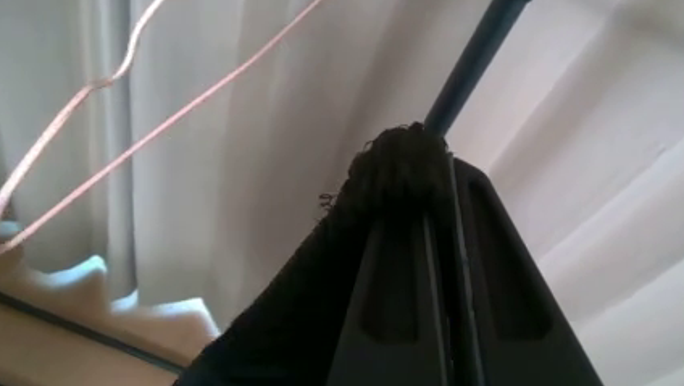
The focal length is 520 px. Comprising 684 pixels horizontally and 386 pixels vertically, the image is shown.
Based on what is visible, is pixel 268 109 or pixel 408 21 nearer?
pixel 408 21

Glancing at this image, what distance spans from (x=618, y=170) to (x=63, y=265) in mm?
1130

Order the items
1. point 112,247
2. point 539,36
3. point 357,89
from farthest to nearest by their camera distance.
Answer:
1. point 112,247
2. point 357,89
3. point 539,36

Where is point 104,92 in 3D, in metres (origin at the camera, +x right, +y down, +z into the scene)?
(-0.349, -0.148, 0.816)

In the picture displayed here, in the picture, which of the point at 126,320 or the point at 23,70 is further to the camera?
the point at 126,320

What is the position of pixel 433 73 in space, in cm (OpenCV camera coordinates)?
(11.4, -14.7, 64.3)

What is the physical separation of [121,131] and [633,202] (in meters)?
0.769

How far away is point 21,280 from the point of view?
1.165 meters

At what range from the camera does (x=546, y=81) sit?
0.573 m

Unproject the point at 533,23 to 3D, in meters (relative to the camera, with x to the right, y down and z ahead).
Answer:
(0.202, -0.179, 0.537)

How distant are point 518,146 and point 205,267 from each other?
77.2 cm

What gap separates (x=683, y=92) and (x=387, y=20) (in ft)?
1.091

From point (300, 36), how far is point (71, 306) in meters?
0.835

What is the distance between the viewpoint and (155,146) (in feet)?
2.945

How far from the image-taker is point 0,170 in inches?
41.40

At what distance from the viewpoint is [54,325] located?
44.69 inches

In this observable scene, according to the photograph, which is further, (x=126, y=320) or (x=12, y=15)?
(x=126, y=320)

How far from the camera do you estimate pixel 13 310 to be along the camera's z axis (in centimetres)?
113.1

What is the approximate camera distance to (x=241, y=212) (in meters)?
0.983

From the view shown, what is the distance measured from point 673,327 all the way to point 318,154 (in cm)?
58.8

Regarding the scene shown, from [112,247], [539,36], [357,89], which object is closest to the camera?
[539,36]

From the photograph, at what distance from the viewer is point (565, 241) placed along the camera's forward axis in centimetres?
69.7

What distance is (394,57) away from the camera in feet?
2.133
